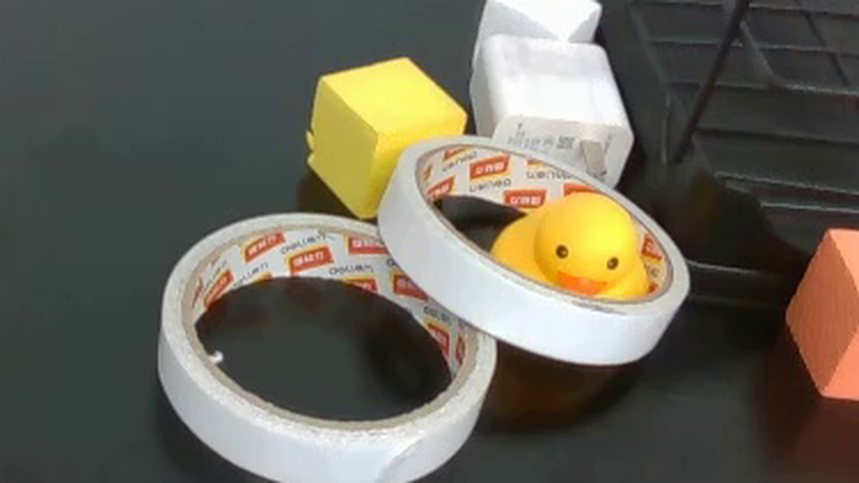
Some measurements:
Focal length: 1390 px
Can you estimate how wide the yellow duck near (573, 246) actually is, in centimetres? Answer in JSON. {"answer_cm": 4.0}
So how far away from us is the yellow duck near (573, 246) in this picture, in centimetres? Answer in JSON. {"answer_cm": 39.5}
